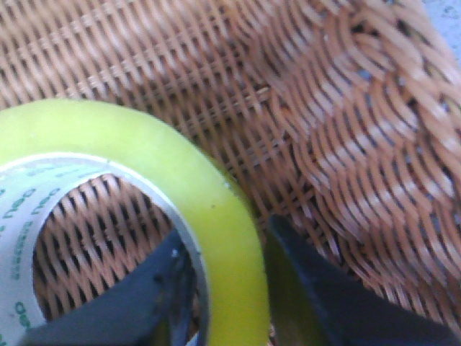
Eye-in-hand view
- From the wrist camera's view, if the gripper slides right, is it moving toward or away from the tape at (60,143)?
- away from
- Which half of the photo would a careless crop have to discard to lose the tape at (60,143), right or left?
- left
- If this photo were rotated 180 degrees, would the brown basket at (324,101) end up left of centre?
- yes
